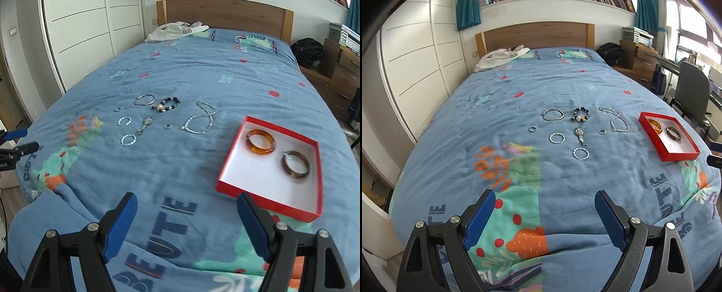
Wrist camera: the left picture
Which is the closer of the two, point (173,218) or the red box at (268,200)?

The red box at (268,200)

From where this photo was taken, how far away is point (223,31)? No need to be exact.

1186 mm

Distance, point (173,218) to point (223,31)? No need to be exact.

1572 mm

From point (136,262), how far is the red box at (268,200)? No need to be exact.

230 mm

